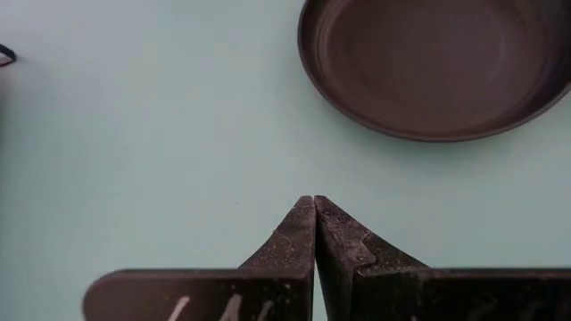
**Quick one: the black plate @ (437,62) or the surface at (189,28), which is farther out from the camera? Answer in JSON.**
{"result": "surface at (189,28)"}

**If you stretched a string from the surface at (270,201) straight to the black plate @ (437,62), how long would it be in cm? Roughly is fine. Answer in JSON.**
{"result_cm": 17}

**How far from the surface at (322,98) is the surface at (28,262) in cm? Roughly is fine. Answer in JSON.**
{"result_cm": 27}

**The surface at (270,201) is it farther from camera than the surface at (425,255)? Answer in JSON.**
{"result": true}

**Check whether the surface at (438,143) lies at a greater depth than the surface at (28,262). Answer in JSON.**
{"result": false}

